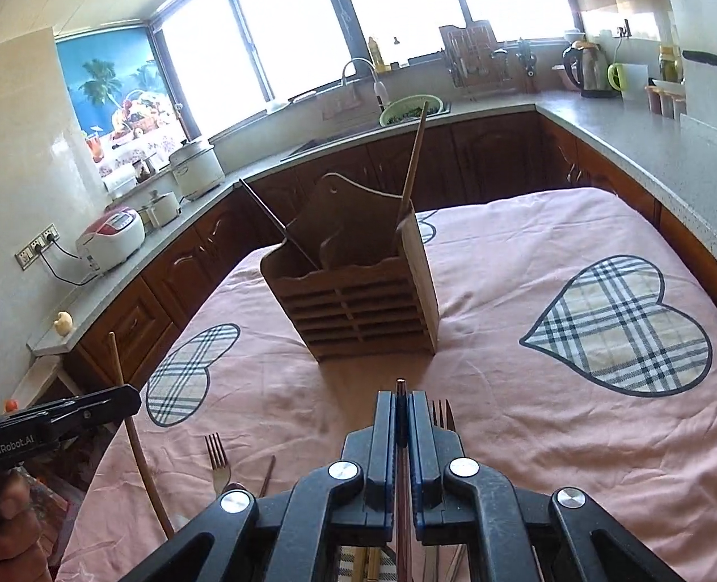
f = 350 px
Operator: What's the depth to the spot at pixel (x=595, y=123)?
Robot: Around 67.6 centimeters
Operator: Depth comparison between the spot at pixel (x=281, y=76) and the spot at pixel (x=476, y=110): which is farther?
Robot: The spot at pixel (x=281, y=76)
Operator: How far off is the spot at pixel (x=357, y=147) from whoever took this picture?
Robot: Around 136.1 centimeters
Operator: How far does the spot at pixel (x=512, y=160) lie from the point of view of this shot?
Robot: Around 123.7 centimeters
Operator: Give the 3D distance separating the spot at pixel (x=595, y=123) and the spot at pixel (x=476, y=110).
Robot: Around 57.9 centimeters
